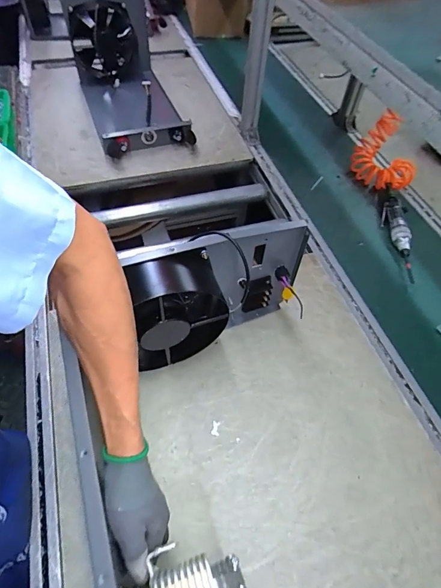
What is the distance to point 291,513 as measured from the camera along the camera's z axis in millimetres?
554

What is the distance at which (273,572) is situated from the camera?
506 mm

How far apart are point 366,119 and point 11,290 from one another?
1182 mm

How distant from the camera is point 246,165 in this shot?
1062mm

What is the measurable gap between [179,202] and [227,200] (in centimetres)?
13.6

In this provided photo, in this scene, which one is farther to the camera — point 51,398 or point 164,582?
point 51,398

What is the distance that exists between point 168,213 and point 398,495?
786mm

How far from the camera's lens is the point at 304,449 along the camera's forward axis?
0.607 m

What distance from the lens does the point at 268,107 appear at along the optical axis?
1.271m

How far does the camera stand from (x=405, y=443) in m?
0.605

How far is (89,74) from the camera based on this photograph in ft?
4.061

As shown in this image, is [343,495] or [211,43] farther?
[211,43]

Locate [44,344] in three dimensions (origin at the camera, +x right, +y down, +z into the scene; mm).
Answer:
(-337, 97, 704)

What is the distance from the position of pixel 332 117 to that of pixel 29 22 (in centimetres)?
120.8

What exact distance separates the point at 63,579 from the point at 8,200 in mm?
517

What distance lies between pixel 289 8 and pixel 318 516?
958mm

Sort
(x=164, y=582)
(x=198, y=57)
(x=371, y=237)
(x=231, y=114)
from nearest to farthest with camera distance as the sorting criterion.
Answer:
(x=164, y=582) → (x=371, y=237) → (x=231, y=114) → (x=198, y=57)

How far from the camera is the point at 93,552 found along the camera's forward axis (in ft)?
1.003

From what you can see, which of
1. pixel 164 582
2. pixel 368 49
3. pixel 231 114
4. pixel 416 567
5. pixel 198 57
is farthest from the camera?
pixel 198 57

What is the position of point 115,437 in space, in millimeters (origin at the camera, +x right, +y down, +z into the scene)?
(-116, 159, 406)

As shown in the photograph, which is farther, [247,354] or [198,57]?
[198,57]

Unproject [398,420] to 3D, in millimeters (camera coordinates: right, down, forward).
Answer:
(303, 216, 625)

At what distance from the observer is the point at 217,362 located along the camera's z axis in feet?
2.257
